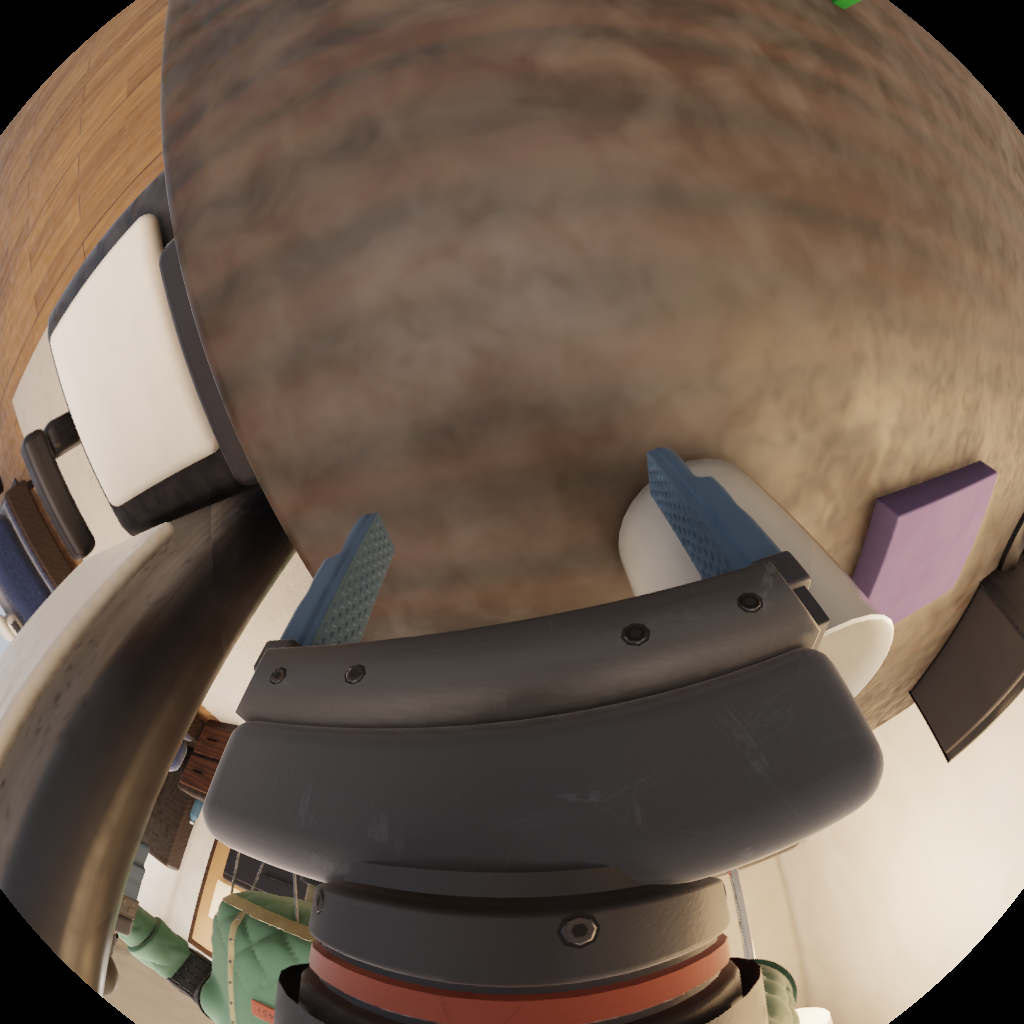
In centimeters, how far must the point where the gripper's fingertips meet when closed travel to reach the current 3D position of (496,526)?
6.9

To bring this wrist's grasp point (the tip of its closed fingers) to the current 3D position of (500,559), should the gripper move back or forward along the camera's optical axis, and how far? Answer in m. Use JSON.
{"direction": "forward", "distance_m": 0.080}

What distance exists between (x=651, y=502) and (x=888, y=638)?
0.138m

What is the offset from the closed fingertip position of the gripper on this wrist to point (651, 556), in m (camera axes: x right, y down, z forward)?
(0.067, 0.025, 0.022)

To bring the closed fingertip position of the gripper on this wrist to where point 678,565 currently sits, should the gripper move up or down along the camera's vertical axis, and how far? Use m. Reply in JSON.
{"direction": "down", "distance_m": 0.027}

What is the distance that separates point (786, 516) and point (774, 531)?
0.023 m

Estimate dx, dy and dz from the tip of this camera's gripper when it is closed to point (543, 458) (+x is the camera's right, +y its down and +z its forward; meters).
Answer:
(0.016, -0.024, 0.046)

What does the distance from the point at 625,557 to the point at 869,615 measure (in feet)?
0.451

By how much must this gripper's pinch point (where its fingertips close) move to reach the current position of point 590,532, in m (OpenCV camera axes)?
(0.046, 0.016, 0.070)

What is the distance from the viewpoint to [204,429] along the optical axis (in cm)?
36.1

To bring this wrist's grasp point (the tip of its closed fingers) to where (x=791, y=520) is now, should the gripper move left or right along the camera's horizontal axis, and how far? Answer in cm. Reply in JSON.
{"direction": "right", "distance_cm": 12.7}

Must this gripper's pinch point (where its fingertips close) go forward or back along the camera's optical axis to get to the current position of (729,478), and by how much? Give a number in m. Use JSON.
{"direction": "forward", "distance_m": 0.022}

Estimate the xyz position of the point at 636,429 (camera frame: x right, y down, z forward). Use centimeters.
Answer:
(6.5, -4.3, 19.0)

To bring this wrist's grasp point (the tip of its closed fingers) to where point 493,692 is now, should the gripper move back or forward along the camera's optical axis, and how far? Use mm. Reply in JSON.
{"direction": "back", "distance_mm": 98}

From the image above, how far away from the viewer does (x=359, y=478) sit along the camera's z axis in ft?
0.671

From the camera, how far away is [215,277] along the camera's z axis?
0.456 feet

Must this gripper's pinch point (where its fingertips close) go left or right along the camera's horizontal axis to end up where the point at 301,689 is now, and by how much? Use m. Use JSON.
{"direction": "left", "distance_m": 0.041}

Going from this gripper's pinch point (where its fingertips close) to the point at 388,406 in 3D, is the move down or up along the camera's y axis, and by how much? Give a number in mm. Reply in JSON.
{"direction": "up", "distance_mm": 50}

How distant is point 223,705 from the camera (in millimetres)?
1896

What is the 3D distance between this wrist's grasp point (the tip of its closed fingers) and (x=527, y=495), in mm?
58
